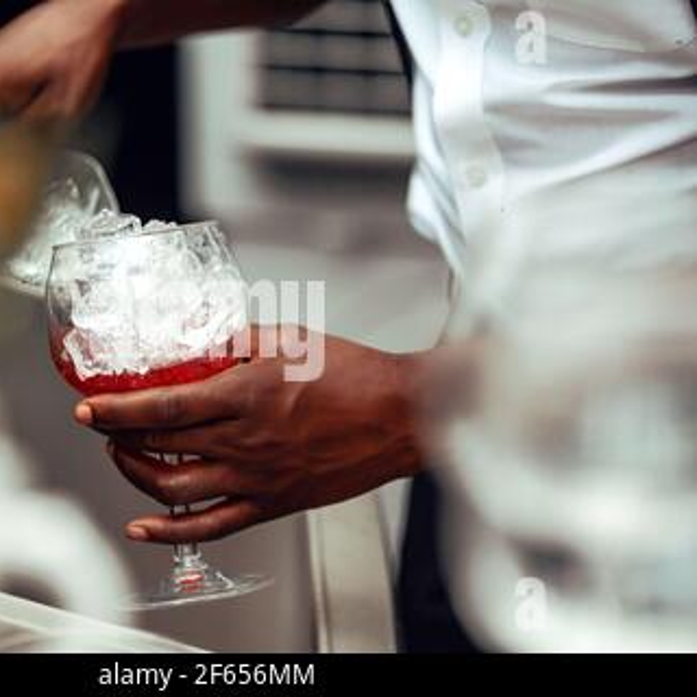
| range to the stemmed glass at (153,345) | 1.22 metres. |
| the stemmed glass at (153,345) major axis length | 0.19 metres. |
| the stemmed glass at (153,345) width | 0.10 metres. |
